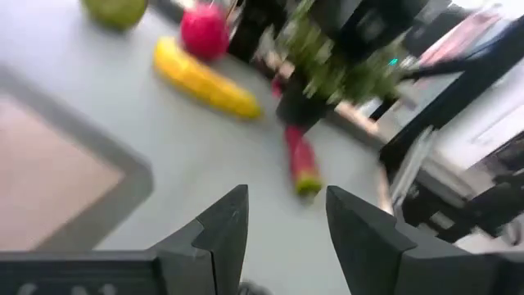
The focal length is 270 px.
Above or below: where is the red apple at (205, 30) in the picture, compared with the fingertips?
Above.
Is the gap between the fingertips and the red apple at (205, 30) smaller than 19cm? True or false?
False.
